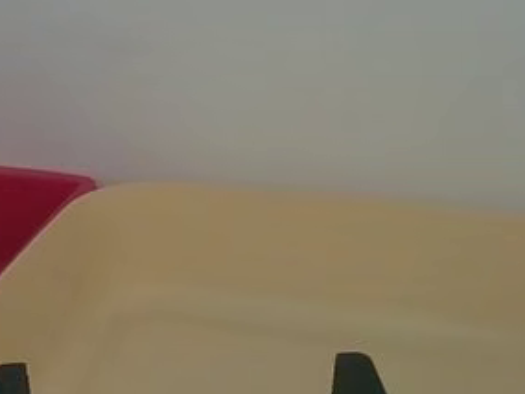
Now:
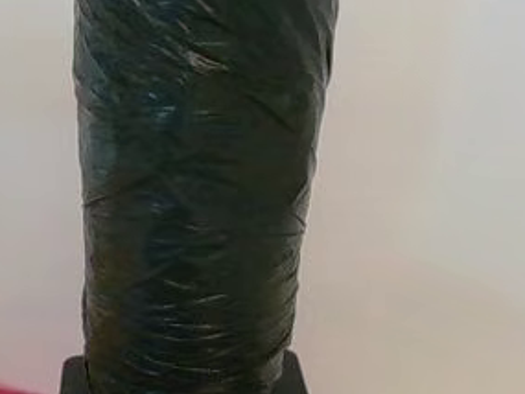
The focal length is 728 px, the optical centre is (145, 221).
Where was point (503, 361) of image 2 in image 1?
[227, 62]
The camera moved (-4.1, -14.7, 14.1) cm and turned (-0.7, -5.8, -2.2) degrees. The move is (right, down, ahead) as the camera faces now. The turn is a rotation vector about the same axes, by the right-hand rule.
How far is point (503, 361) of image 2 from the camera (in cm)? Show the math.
Same point in image 1: (227, 62)
Lens distortion: small
Corrected for the turn = (227, 62) rotated by (0.7, 5.8, 2.2) degrees = (309, 55)
Disparity in y = 55 − 361 = -306 px
Pixels from centre = 55 − 221 = -166 px
Depth = (focal length × move down − pixels from centre × move ahead) ÷ disparity = (728 × (-14.7) − (-166) × 14.1) ÷ (-306) = (-10701.6 − (-2340.6)) ÷ (-306) = -8361 ÷ (-306) = 27.3 cm
